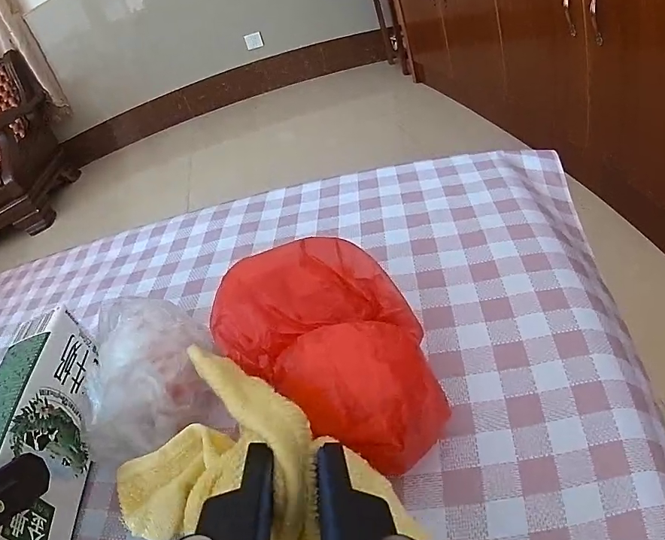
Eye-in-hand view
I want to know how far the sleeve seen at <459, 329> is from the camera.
no sleeve in this image
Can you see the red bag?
yes
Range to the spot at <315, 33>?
2.25 metres
